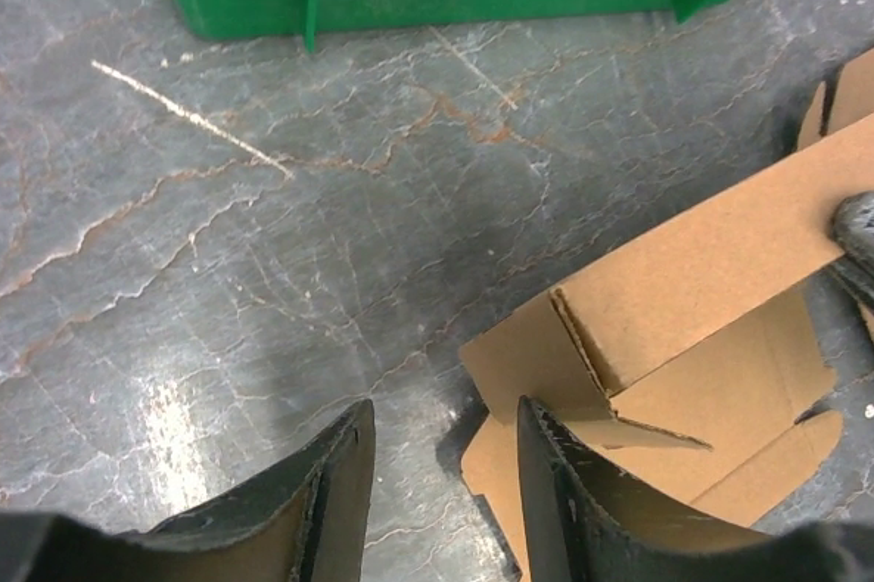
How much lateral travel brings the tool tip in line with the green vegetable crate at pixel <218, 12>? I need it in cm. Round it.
7cm left
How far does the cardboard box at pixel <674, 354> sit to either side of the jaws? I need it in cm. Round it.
5cm right
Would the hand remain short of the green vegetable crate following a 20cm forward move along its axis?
no
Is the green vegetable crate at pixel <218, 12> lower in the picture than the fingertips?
no
